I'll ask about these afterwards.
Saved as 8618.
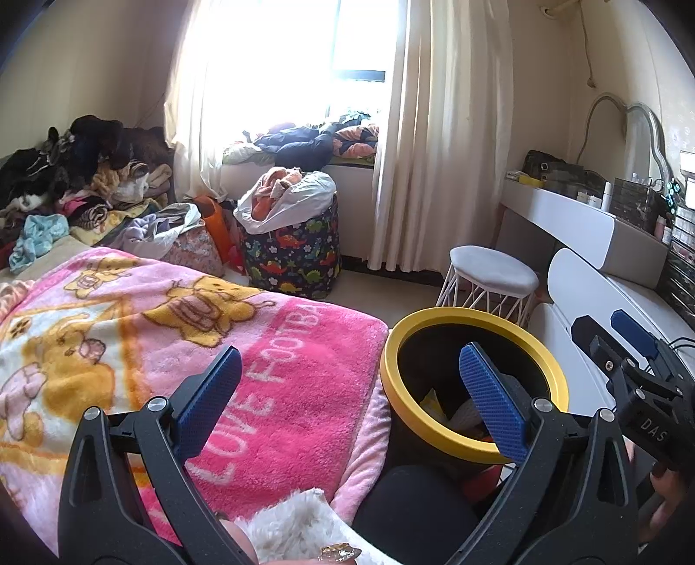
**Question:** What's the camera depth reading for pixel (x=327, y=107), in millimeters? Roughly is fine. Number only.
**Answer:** 1913

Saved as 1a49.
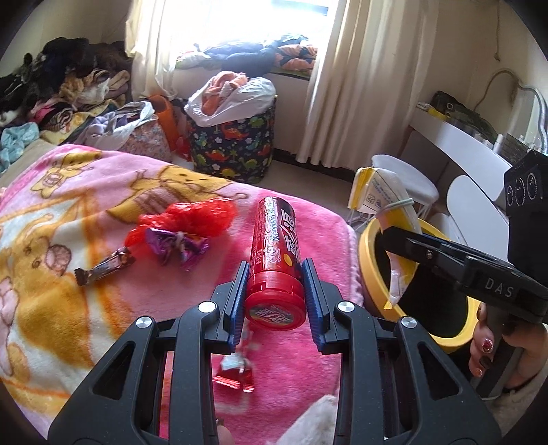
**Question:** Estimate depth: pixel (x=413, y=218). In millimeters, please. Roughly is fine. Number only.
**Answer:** 132

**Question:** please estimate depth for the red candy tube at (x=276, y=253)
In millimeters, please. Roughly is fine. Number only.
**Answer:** 109

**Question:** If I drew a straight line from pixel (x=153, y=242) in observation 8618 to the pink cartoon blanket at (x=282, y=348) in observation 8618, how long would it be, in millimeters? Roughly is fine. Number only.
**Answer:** 1116

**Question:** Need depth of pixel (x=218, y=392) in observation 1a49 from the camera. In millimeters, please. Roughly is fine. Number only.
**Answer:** 124

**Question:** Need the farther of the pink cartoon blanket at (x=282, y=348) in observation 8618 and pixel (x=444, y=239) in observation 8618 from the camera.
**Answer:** pixel (x=444, y=239) in observation 8618

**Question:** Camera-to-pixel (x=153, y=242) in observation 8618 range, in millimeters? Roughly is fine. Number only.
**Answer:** 1029

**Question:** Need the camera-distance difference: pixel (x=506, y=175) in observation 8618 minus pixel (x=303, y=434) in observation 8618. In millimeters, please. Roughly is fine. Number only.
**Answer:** 950

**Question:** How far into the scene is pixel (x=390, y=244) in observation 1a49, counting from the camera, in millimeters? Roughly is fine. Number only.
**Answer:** 133

